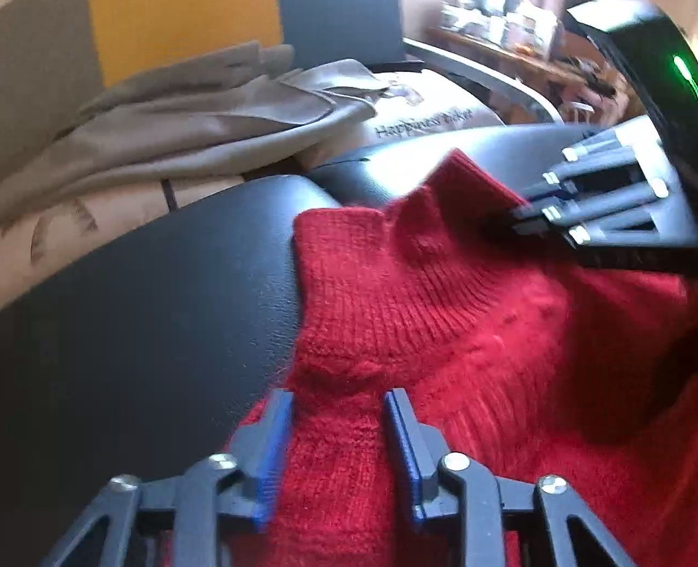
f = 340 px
From where the picture was taken, the point at (214, 253) is about 19.3cm away.
From where the picture was taken, the point at (109, 336) is about 15.1cm away.
From where the picture was taken, the point at (323, 500) is about 9.6cm away.
From where the picture was taken, the point at (142, 260) is about 18.6cm away.
